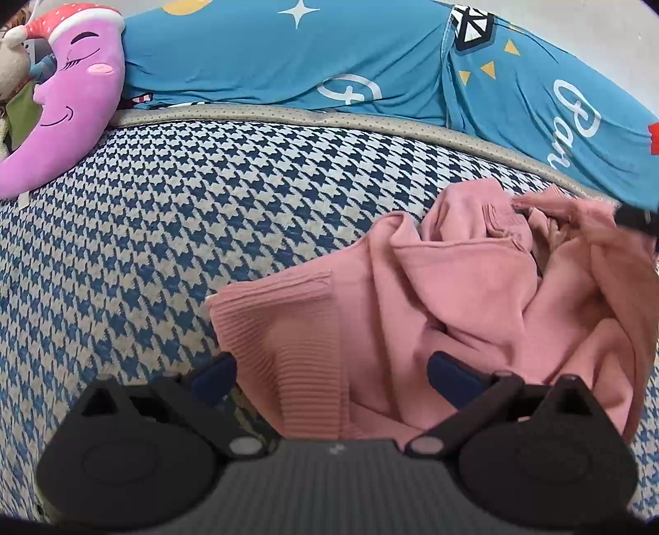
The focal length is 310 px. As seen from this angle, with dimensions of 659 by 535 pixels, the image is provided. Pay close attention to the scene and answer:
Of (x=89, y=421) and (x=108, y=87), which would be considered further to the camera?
(x=108, y=87)

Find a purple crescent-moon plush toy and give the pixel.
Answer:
[70, 106]

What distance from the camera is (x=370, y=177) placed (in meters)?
0.252

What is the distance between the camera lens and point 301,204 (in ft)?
0.755

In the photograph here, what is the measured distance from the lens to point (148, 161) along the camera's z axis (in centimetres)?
26.2

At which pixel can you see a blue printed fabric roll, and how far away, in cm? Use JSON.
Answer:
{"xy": [288, 54], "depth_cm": 28.0}

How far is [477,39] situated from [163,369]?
41.8 centimetres

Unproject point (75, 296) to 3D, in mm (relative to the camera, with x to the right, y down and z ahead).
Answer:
(-205, 10, 176)

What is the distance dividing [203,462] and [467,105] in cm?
36.7

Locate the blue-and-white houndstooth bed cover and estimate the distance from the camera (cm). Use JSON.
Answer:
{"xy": [172, 230], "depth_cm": 21.1}

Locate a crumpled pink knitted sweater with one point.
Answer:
[453,296]

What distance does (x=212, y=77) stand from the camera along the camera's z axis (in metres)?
0.308

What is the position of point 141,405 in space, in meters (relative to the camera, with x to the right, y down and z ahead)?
(-0.058, 0.036, 0.073)

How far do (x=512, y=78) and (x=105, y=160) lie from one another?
1.577ft

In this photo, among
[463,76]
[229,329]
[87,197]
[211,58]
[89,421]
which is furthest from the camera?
[211,58]

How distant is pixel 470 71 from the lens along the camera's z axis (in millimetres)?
253

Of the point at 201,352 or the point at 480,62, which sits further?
the point at 480,62

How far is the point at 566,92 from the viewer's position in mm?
230

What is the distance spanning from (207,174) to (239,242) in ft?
0.304

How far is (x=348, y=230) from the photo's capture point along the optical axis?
8.56 inches

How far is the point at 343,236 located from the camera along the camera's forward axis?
0.215 meters
